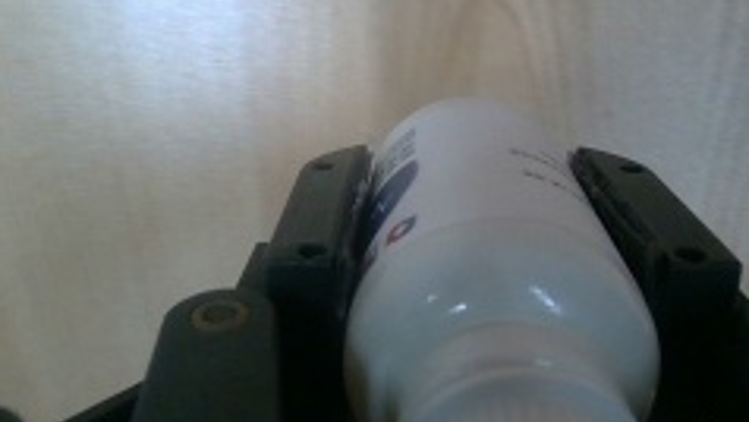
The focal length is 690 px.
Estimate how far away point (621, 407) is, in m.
0.061
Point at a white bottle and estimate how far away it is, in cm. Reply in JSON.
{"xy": [501, 341], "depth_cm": 6.3}
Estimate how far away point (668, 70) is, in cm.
13.1
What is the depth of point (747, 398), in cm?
6.8
